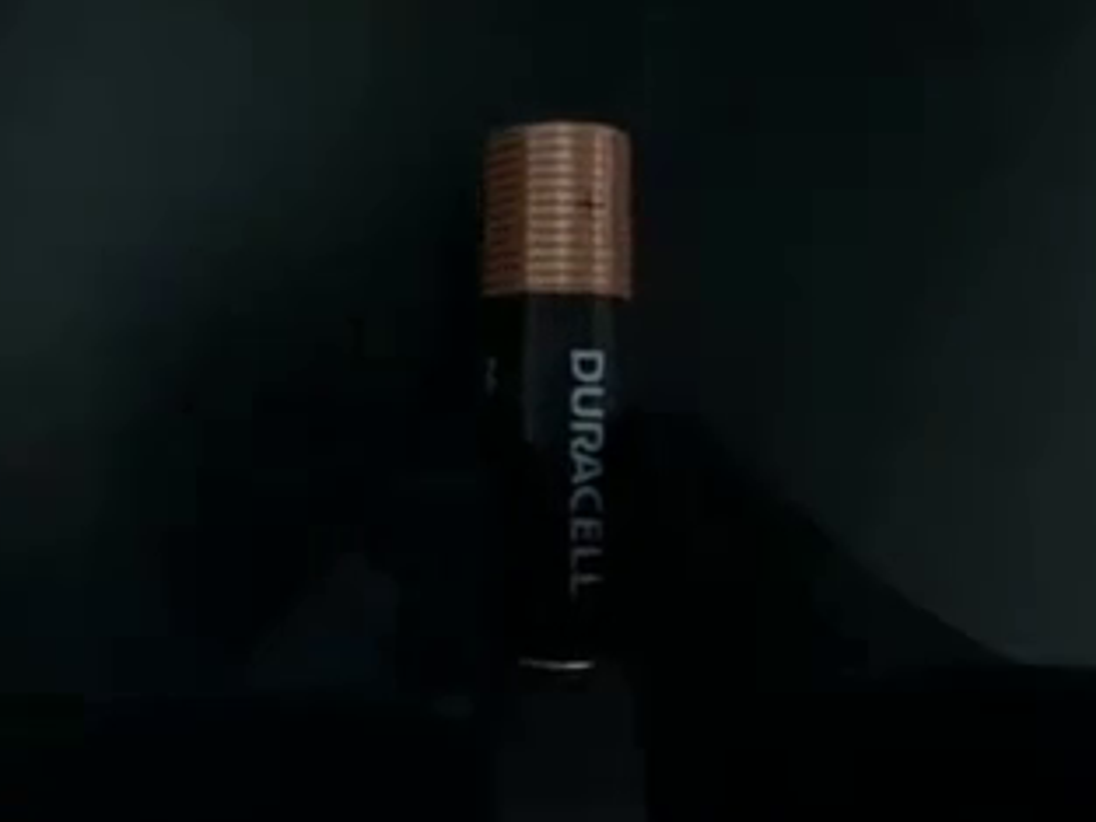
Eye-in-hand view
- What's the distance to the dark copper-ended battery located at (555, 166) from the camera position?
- 10.5 cm
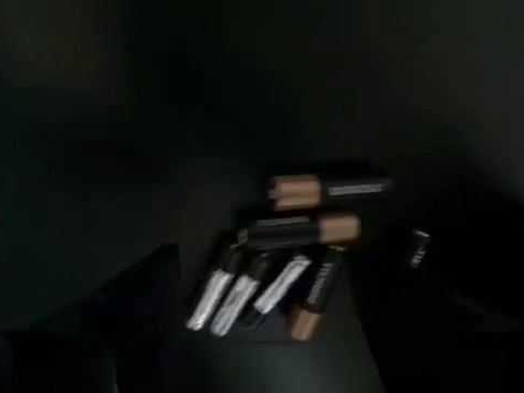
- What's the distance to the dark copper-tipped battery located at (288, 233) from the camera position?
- 14.7 cm
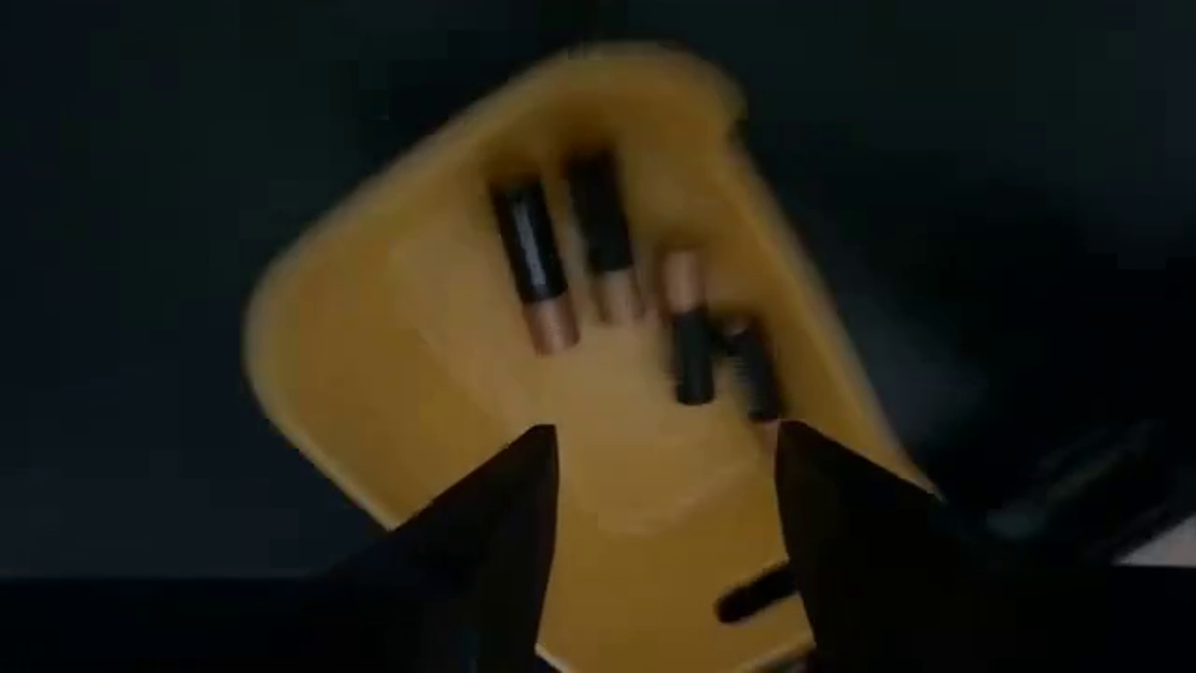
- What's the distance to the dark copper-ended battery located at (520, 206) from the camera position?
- 15.3 cm
